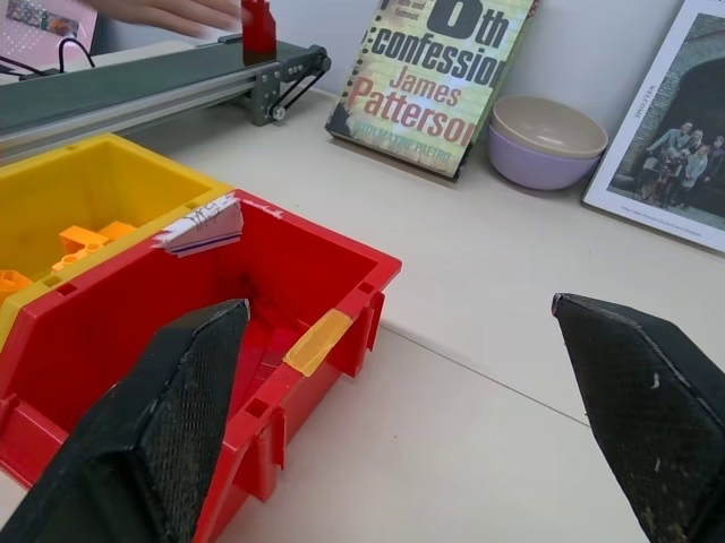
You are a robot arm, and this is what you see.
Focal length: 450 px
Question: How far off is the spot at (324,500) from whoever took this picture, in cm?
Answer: about 22.2 cm

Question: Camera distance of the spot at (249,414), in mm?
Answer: about 165 mm

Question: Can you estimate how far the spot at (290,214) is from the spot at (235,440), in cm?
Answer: about 15.0 cm

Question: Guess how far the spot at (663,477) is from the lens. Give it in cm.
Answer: about 6.6 cm

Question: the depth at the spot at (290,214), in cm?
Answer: about 27.3 cm

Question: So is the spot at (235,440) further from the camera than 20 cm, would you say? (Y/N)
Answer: N

